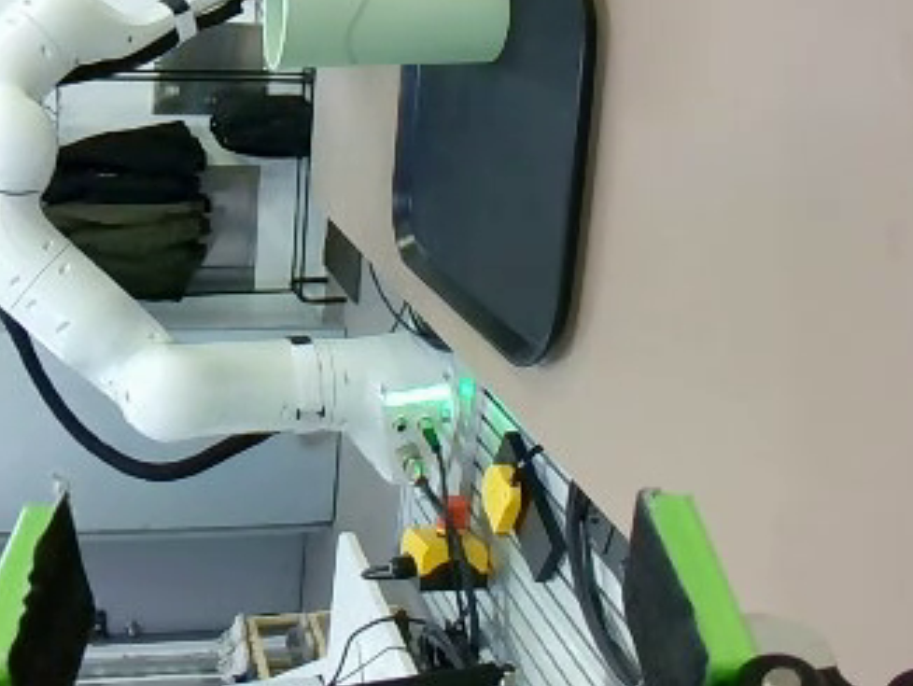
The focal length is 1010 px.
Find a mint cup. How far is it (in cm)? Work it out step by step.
Position in the image: (340, 9)
Opposite edges: (264, 7), (508, 7)
Size in pixels = 508 - 264 = 244 px
Actual size ≈ 16.8 cm
Depth = focal length · actual size / size in pixels = 1010 · 16.8 / 244 = 69.5 cm
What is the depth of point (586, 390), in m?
0.576
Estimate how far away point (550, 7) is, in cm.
60.2
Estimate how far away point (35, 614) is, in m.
0.116
